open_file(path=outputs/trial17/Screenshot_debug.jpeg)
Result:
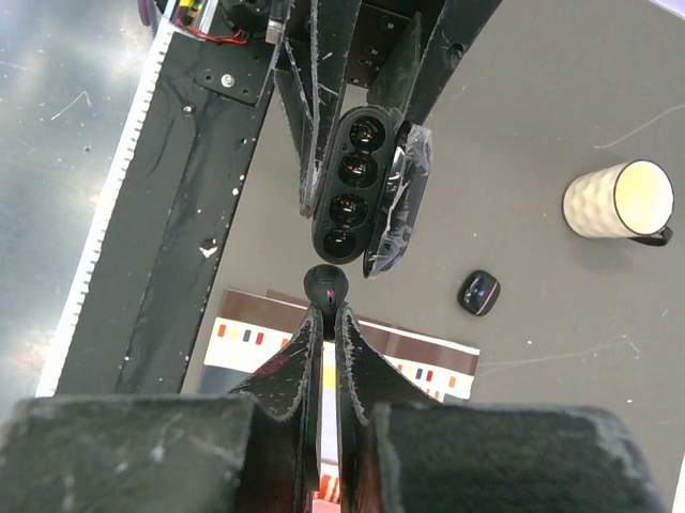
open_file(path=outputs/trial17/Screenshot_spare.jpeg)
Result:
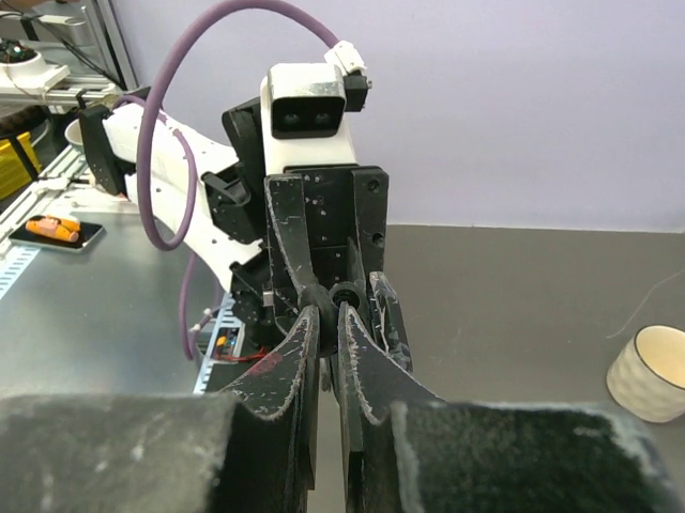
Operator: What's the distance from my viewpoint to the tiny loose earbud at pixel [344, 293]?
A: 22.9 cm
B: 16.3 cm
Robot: A
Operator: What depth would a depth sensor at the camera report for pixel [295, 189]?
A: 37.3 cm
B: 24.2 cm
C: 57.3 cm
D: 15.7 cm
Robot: B
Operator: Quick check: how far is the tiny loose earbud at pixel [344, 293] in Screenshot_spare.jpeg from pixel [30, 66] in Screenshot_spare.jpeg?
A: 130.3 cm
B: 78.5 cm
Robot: A
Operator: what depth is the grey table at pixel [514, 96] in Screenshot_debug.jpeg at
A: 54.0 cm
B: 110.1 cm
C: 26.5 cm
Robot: A
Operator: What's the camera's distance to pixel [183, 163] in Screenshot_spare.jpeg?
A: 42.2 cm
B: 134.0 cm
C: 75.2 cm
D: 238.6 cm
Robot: A
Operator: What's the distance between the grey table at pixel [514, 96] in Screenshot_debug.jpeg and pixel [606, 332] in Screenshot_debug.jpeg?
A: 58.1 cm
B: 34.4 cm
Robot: B
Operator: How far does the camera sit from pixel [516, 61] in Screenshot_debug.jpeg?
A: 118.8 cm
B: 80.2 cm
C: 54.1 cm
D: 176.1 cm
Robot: C
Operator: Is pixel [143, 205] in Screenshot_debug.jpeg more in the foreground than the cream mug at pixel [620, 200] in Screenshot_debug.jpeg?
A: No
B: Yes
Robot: B
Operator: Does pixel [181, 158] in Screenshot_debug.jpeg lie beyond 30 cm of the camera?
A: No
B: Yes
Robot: B
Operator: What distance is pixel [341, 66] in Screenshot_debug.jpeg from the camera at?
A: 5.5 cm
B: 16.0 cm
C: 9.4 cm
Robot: B
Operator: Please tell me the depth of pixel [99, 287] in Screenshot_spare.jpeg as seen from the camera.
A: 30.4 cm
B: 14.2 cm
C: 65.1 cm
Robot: C
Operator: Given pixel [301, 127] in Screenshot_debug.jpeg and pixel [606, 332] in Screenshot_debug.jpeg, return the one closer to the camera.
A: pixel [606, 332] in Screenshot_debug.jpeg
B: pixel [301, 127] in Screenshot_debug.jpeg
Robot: B
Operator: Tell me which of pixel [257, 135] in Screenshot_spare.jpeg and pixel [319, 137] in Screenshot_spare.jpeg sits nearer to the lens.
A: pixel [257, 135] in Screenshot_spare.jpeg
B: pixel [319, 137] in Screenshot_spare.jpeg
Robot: B
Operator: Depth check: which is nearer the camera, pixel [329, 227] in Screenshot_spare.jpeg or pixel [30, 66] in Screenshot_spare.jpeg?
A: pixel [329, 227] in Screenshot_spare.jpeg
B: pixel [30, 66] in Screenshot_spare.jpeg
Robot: A
